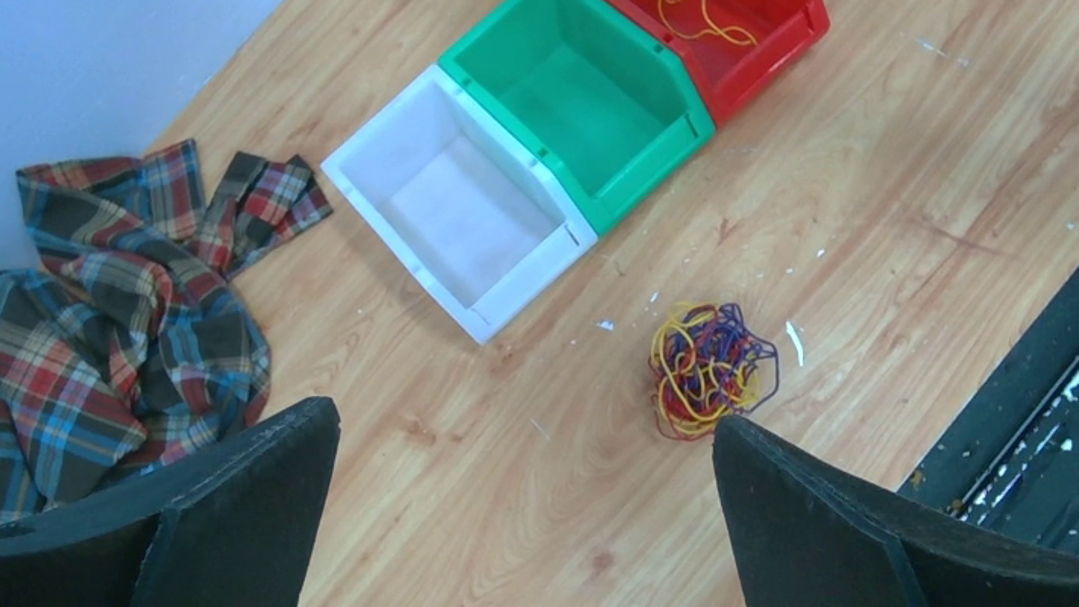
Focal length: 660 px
Input: Could a parallel gripper set to 20 cm close around the white plastic bin? Reply YES or NO.
Output: YES.
Input: Estimate the camera's range to the white plastic bin.
Output: 55.7 cm.
Input: The white plastic bin — real length?
Output: 18.7 cm.
